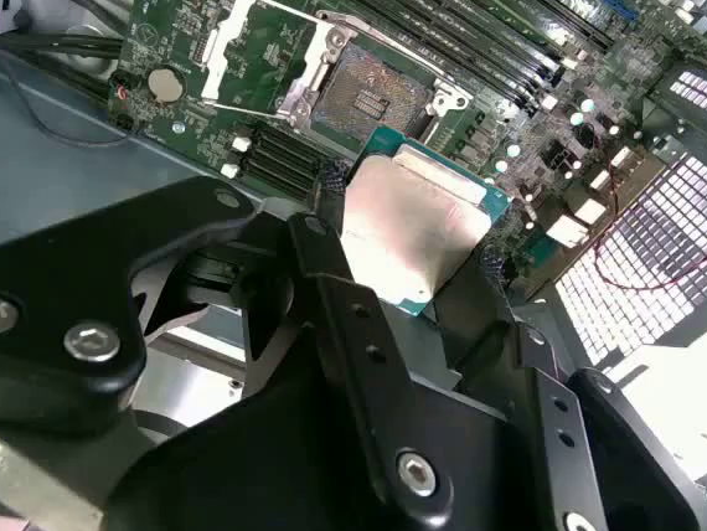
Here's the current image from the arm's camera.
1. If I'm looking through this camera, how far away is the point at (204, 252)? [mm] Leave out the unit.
99
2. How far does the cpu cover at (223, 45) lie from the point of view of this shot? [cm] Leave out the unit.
24.3
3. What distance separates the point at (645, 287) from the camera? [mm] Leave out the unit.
263
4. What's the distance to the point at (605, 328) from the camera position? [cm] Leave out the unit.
27.5
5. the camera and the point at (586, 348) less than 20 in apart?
Yes.
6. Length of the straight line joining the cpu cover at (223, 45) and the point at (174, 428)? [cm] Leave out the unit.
26.9
